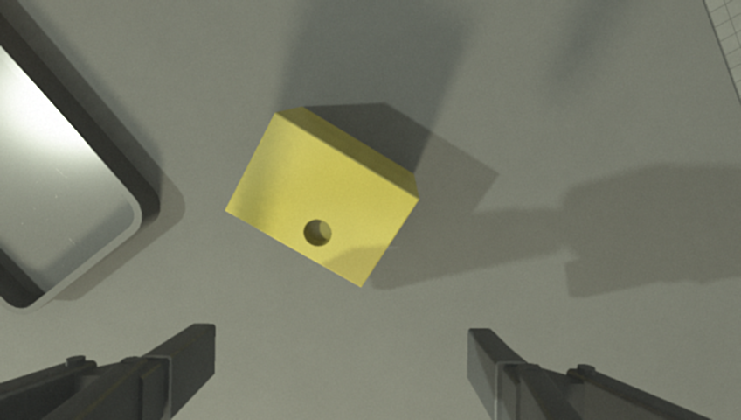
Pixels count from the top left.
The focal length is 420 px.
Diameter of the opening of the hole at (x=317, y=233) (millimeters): 12
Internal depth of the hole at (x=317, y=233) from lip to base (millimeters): 7
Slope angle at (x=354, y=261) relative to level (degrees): 0
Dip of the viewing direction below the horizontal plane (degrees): 73
